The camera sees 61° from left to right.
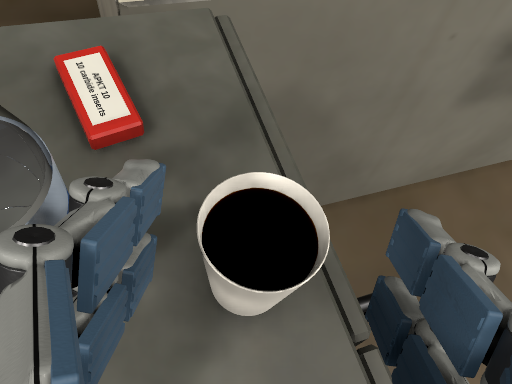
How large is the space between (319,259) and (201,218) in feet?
0.209

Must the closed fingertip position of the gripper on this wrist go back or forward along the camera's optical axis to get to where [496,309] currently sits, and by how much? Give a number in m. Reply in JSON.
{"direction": "back", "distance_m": 0.048}

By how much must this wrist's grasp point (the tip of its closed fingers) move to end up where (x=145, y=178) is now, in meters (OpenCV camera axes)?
(-0.040, -0.029, -0.014)

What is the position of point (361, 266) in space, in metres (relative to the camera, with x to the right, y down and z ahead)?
(0.345, 0.243, 1.408)

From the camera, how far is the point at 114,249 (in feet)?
0.348

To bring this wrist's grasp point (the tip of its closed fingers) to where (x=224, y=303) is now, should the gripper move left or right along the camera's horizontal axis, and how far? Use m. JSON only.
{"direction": "left", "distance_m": 0.024}

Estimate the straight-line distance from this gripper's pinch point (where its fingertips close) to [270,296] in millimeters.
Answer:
67

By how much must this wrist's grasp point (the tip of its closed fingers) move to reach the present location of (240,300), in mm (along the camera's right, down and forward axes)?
(-14, 32, 79)

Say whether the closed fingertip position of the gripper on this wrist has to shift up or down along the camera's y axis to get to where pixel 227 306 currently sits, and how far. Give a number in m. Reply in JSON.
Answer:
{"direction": "down", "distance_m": 0.044}

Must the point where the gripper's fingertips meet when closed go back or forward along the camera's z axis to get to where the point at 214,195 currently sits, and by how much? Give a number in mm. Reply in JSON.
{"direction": "forward", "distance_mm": 81}

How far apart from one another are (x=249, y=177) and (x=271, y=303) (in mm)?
69

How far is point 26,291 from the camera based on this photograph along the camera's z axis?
7.6 centimetres

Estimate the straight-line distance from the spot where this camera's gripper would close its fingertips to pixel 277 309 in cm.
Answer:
13.7

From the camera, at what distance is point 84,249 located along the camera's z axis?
93mm

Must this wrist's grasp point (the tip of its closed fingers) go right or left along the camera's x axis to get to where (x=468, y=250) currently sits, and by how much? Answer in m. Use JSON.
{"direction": "right", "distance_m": 0.056}

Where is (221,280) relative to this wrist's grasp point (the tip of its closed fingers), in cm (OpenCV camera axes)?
(-2.2, 1.8, 6.2)

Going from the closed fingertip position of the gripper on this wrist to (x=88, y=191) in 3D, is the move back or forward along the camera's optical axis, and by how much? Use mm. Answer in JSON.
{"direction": "back", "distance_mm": 32}

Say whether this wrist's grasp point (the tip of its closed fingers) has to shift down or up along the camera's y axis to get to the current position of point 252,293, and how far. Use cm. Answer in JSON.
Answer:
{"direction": "down", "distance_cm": 2.4}

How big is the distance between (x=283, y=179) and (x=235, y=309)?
8.3cm

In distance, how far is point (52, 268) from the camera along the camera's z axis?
8.1 centimetres
